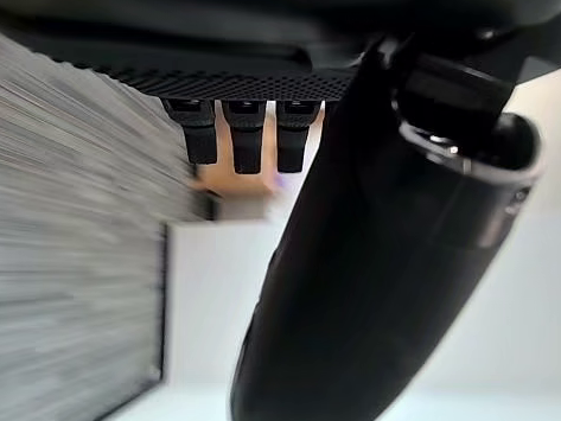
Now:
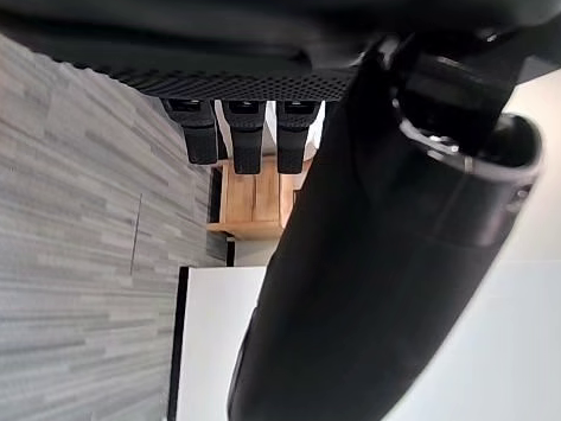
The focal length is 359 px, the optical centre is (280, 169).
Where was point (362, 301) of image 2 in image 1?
on the gripper
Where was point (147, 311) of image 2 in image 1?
[133, 266]
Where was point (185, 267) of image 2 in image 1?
[168, 224]
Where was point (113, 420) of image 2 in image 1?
[103, 368]
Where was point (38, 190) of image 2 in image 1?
[11, 143]
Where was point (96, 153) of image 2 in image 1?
[71, 106]
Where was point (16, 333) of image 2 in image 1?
out of view
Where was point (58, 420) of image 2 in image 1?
[49, 369]
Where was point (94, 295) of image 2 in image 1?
[77, 251]
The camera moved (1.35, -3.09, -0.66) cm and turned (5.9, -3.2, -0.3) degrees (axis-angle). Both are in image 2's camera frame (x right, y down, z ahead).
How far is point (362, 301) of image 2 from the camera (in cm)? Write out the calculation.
Match in image 1: it moves with the camera, so can't triangulate
Estimated depth: about 7.3 cm
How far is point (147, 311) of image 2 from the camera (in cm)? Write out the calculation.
Match in image 1: (133, 266)
Lens distortion: small
Corrected for the turn = (133, 266) rotated by (-5.9, 3.2, 0.3) degrees = (151, 304)
Shift in y = 304 - 311 = -7 px, too small to triangulate
Estimated depth: about 142.4 cm
